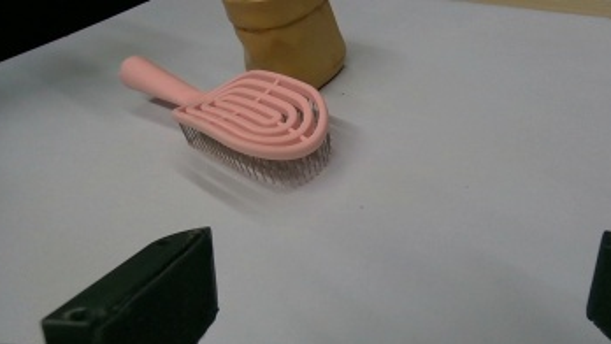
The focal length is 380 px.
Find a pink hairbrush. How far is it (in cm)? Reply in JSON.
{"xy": [253, 121], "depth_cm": 24.0}
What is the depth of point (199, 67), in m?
0.379
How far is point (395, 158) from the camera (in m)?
0.242
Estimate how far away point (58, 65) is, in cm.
43.9
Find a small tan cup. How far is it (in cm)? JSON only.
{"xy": [287, 30], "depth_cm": 26.9}
